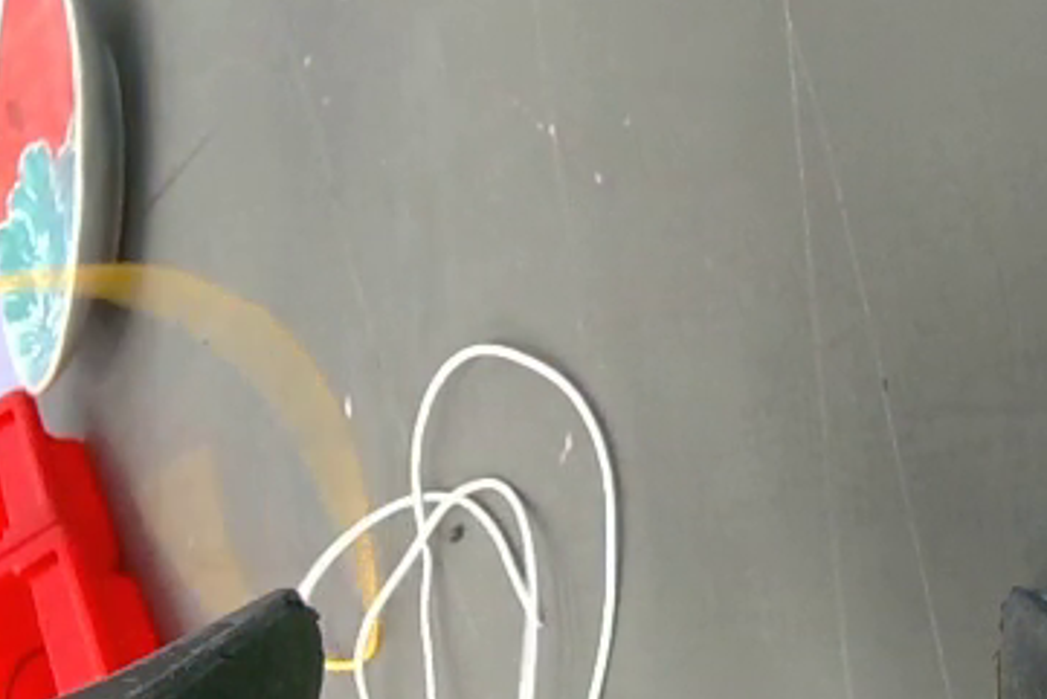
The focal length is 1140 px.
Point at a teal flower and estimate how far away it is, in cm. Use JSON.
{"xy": [39, 210], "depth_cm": 59.6}
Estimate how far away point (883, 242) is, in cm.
16.9
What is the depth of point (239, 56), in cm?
38.7
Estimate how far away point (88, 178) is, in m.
0.474
